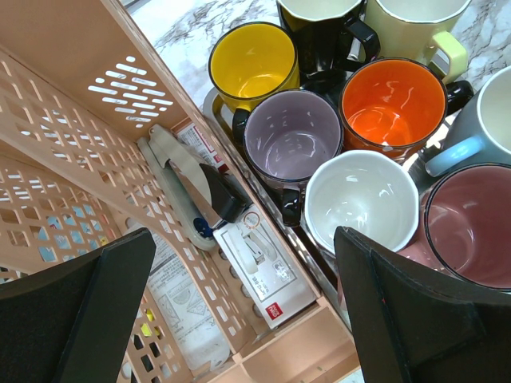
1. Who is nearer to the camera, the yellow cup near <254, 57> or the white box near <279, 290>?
the white box
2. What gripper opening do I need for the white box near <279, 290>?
5.0 centimetres
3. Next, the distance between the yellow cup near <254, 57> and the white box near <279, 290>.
25.2 centimetres
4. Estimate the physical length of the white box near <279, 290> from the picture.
10.3 centimetres
